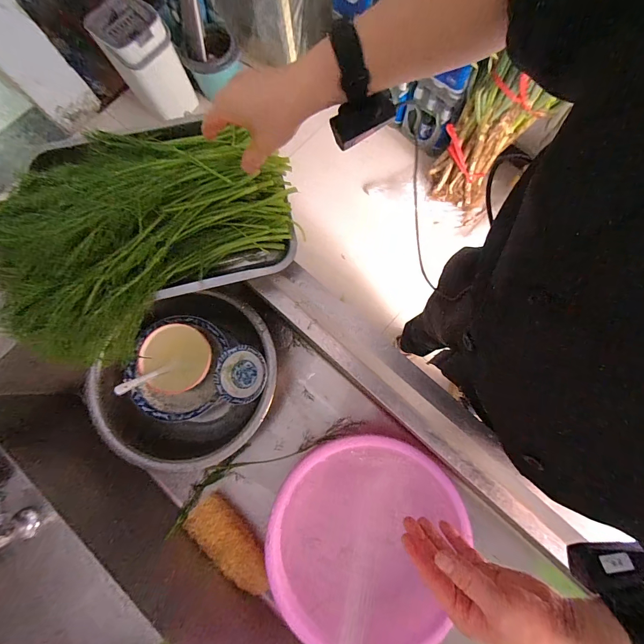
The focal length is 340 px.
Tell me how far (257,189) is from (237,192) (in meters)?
0.027

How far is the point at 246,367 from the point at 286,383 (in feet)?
0.367

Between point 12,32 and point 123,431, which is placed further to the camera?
point 12,32

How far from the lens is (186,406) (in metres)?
0.715

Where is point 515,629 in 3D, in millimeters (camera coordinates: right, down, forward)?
(158, 249, 282)

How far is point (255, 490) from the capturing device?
70.5cm

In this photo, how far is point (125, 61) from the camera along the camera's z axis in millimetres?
1148

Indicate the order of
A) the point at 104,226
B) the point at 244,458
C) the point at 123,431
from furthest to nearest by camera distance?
the point at 244,458 → the point at 123,431 → the point at 104,226

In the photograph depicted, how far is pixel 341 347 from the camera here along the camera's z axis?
51.9 cm

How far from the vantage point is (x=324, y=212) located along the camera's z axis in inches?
54.61

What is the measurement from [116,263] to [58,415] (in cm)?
34.4

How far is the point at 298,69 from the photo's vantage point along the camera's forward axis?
1.088 ft

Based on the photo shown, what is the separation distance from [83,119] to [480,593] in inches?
73.53

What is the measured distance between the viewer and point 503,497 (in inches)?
18.30

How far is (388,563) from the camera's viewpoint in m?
0.586

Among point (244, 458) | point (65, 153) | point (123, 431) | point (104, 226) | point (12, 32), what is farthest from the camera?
point (12, 32)

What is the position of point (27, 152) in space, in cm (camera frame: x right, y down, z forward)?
(-119.9, -69.8, 144.8)

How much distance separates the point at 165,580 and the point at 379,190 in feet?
4.374

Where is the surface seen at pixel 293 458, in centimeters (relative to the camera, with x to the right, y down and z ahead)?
(-5.6, 27.7, 72.0)

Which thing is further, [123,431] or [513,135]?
[513,135]

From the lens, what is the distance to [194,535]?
0.643 metres

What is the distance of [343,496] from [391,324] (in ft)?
2.523

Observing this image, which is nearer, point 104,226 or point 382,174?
point 104,226
